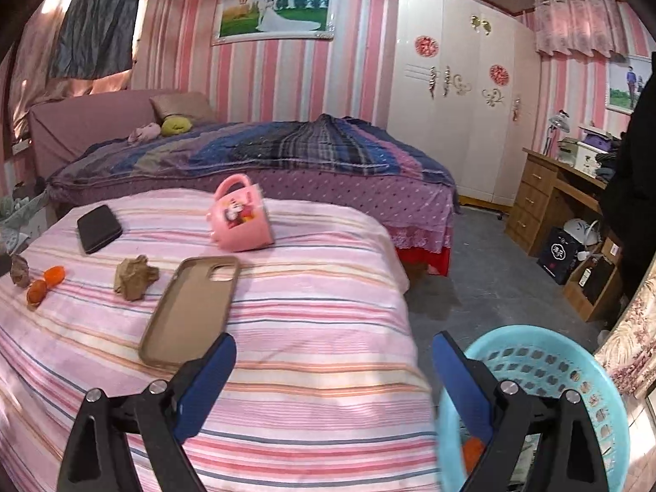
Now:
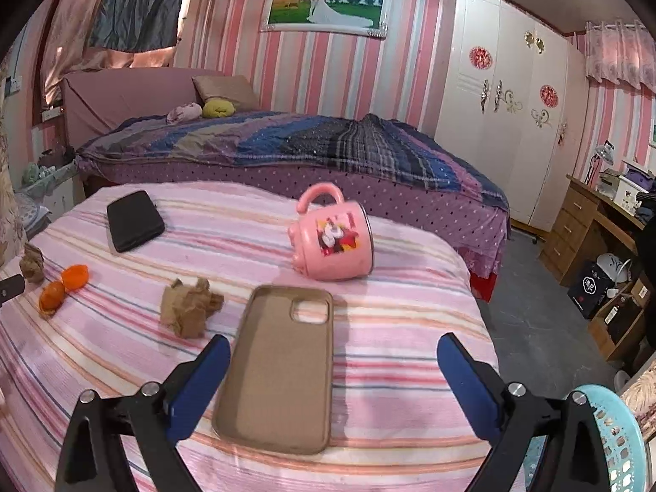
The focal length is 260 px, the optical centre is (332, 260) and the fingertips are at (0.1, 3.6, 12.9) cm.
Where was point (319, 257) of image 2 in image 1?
[226, 230]
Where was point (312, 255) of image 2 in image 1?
[221, 229]
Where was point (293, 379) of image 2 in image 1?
[201, 319]
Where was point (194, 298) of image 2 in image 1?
[134, 267]
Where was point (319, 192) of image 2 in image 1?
[232, 182]
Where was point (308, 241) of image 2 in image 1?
[219, 219]
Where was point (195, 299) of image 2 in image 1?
[135, 268]
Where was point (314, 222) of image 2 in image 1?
[221, 204]
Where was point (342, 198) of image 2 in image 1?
[250, 184]
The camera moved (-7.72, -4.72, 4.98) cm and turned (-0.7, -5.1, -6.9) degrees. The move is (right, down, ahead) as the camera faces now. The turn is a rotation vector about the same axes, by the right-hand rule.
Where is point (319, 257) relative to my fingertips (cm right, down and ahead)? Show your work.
Match in image 1: (226, 230)
Lens distortion: too large to triangulate
Estimated depth: about 23.4 cm
Right of the camera = (x - centre x) * depth / focal length = (319 - 332) * 23.4 / 260 = -1.2 cm
Down from the camera = (y - centre y) * depth / focal length = (257 - 260) * 23.4 / 260 = -0.3 cm
From the fingertips = (right, down, depth) - fingertips = (-1.2, -0.3, 23.4) - (0.1, 3.6, 12.9) = (-1.3, -3.9, 10.5) cm
Is that point where the fingertips would close? no
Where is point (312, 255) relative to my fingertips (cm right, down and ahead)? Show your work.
Match in image 1: (221, 229)
Lens distortion: too large to triangulate
Estimated depth: about 23.5 cm
Right of the camera = (x - centre x) * depth / focal length = (312 - 332) * 23.5 / 260 = -1.8 cm
Down from the camera = (y - centre y) * depth / focal length = (255 - 260) * 23.5 / 260 = -0.5 cm
From the fingertips = (right, down, depth) - fingertips = (-1.8, -0.5, 23.5) - (0.1, 3.6, 12.9) = (-1.9, -4.1, 10.6) cm
Is that point where the fingertips would close? no
